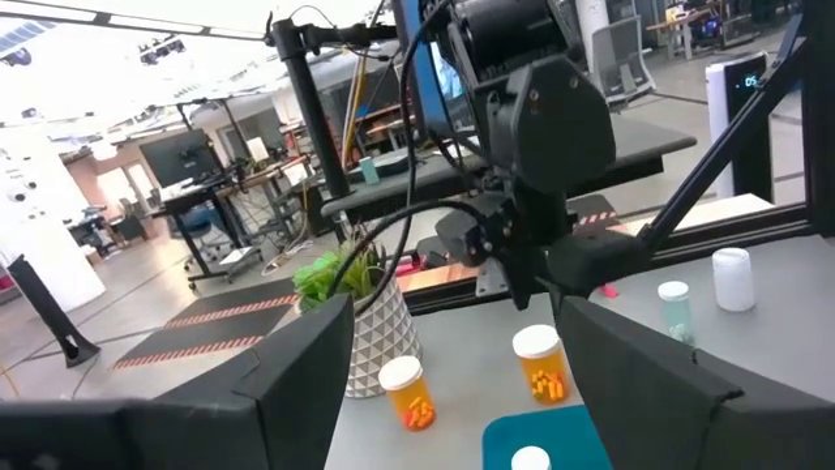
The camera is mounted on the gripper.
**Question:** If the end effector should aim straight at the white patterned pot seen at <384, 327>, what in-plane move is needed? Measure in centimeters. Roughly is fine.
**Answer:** left by 5, down by 21

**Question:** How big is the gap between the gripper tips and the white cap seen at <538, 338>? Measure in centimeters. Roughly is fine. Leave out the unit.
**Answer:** 32

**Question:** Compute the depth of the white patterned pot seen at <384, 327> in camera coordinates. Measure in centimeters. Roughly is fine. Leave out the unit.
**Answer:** 49

